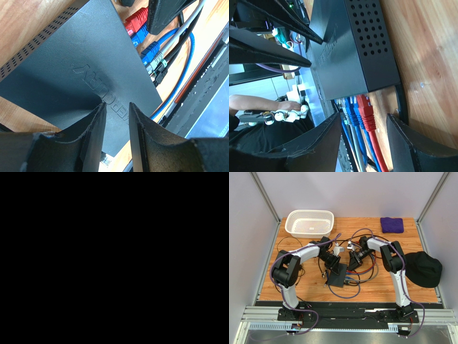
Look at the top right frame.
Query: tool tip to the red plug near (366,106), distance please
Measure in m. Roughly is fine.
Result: 0.01 metres
